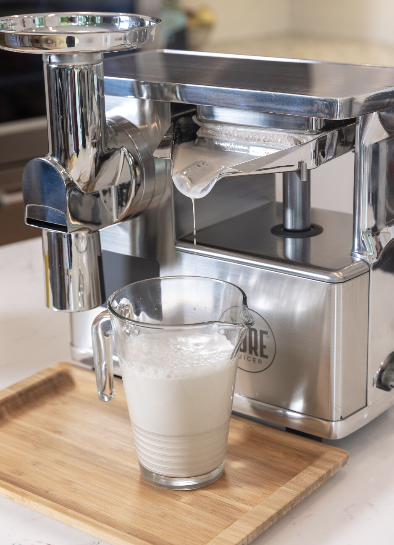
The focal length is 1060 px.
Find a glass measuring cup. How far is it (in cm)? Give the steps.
Location: (175, 371)
Edge pixels: (169, 276), (182, 489)
Apparent span = sqrt((182 - 169)**2 + (489 - 276)**2) = 213 px
Physical span ~ 19.6 cm
Depth = focal length * physical span / apparent span = 1060 * 19.6 / 213 = 97.5 cm
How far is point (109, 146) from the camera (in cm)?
105.0
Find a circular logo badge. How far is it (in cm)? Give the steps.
Location: (257, 346)
Edge pixels: (252, 372), (262, 316)
Apparent span = sqrt((262 - 252)**2 + (372 - 316)**2) = 57 px
Physical span ~ 5.7 cm
Depth = focal length * physical span / apparent span = 1060 * 5.7 / 57 = 106.0 cm
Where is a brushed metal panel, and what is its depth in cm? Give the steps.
Location: (302, 337)
Edge pixels: (188, 254), (361, 406)
Apparent span = sqrt((361 - 188)**2 + (406 - 254)**2) = 230 px
Physical span ~ 22.3 cm
Depth = focal length * physical span / apparent span = 1060 * 22.3 / 230 = 102.8 cm
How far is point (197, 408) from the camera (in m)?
0.960
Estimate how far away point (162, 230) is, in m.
1.102
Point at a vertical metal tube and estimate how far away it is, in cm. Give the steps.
Location: (76, 112)
Edge pixels: (72, 54), (82, 189)
Apparent span = sqrt((82 - 72)**2 + (189 - 54)**2) = 135 px
Physical span ~ 12.9 cm
Depth = focal length * physical span / apparent span = 1060 * 12.9 / 135 = 101.3 cm
